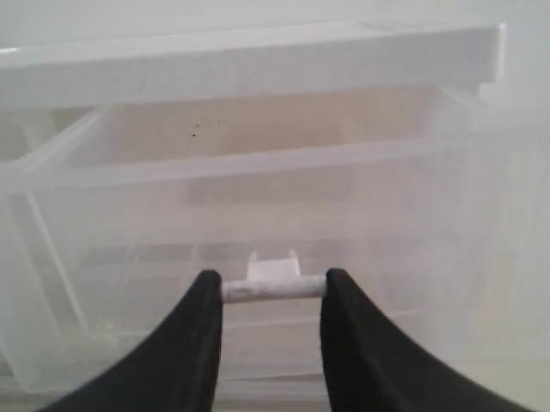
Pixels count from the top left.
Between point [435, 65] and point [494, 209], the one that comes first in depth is point [435, 65].
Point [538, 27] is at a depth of 36 cm.
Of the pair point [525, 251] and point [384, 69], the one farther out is point [525, 251].
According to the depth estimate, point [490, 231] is 36 cm from the camera.
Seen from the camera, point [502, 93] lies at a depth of 39 cm.
